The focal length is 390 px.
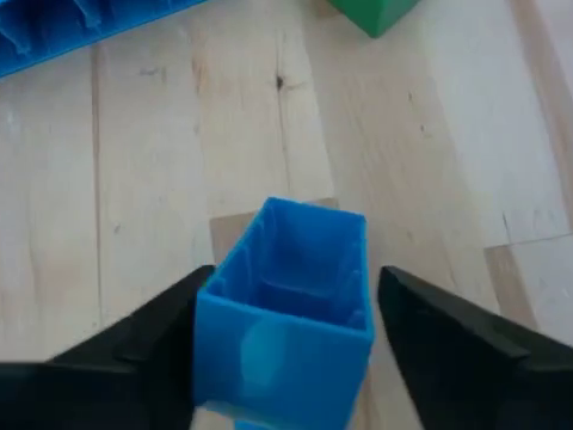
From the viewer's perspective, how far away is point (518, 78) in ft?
0.479

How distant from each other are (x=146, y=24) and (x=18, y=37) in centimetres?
5.0

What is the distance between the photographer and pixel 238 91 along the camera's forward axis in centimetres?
15.3

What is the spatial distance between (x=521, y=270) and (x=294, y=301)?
0.257 ft

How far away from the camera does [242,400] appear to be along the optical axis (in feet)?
0.232

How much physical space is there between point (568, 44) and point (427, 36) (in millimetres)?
50

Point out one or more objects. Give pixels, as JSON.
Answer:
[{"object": "small blue brick", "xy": [282, 303]}]

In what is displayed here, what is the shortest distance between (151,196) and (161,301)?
7.5 cm

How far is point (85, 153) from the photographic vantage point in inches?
5.96

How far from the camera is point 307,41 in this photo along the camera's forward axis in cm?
15.6

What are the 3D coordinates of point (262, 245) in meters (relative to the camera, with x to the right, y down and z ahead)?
(-0.007, 0.008, 0.104)

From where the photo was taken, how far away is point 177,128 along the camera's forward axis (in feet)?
0.496

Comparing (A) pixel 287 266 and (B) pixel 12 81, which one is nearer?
(A) pixel 287 266

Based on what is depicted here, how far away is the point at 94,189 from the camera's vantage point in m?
0.147

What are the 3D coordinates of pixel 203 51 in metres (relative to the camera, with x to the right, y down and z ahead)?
(-0.035, -0.068, 0.159)

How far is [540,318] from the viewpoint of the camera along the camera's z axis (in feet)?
0.414

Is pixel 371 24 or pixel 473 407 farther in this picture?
pixel 371 24

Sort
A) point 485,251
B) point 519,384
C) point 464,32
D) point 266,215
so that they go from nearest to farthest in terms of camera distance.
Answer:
point 519,384 → point 266,215 → point 485,251 → point 464,32
